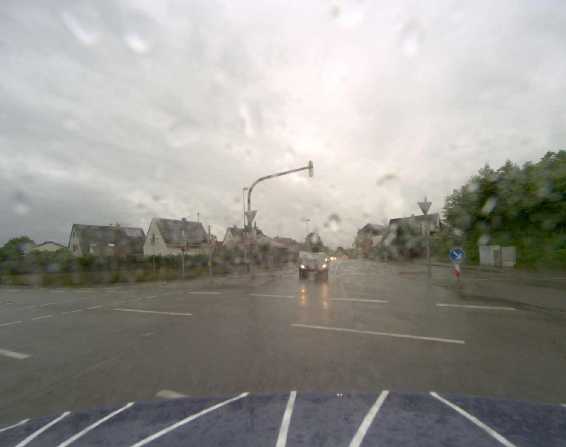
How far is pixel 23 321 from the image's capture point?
783 cm

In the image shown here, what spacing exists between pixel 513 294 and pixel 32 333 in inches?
546

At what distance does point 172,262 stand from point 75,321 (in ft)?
53.5

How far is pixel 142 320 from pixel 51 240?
72.0 metres

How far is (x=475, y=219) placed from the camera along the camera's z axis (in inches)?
1040

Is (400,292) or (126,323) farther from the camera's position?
(400,292)

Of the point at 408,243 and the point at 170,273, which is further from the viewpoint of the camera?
the point at 408,243

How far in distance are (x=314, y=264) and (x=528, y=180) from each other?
2095 cm

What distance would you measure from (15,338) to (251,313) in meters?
5.19

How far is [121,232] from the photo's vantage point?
60803mm

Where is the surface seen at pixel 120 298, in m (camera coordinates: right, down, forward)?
(-7.00, 3.29, 11.77)

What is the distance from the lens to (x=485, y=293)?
8982mm

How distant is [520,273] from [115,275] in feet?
93.6

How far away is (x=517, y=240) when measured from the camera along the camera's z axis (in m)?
21.0

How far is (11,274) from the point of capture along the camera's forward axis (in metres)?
27.4

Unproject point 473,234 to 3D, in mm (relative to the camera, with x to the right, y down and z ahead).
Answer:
(19278, 1132, 26738)

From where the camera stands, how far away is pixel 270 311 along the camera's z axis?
24.9 feet

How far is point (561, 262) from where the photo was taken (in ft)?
53.2

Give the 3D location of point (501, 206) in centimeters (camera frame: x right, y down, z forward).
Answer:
(1948, -143, 2373)

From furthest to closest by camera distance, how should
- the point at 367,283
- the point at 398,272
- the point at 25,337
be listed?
the point at 398,272
the point at 367,283
the point at 25,337

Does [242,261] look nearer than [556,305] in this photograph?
No

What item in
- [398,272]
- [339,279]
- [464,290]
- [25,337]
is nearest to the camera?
[25,337]

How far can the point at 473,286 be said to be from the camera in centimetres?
984
